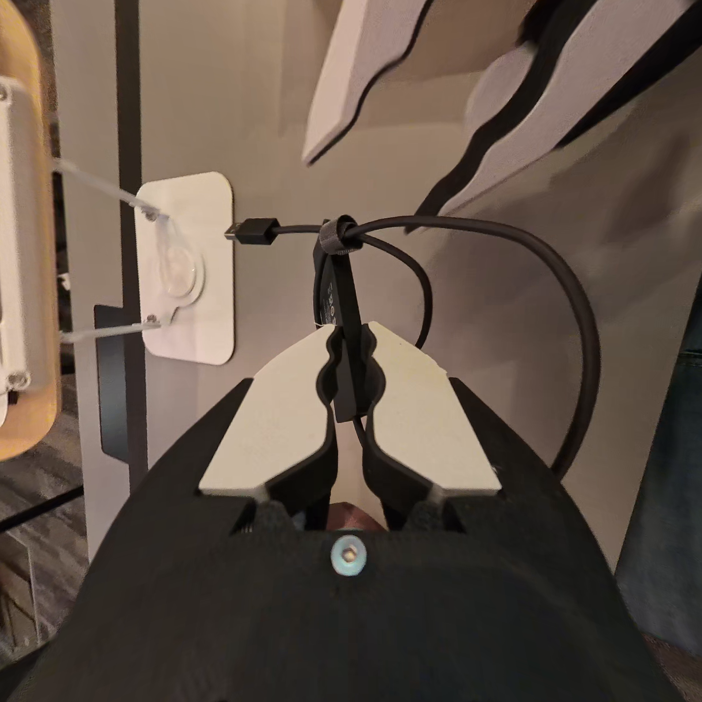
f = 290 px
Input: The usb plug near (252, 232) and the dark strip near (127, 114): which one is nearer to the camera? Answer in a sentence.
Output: Looking at the usb plug near (252, 232) and the dark strip near (127, 114), the camera sits closer to the usb plug.
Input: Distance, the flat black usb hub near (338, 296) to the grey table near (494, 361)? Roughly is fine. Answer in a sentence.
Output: As the crow flies, the flat black usb hub near (338, 296) to the grey table near (494, 361) is 7 inches.
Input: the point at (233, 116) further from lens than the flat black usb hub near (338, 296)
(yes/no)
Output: Yes
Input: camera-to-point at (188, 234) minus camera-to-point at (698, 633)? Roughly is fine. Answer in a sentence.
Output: The range offset of the point at (188, 234) beyond the point at (698, 633) is 5 inches.
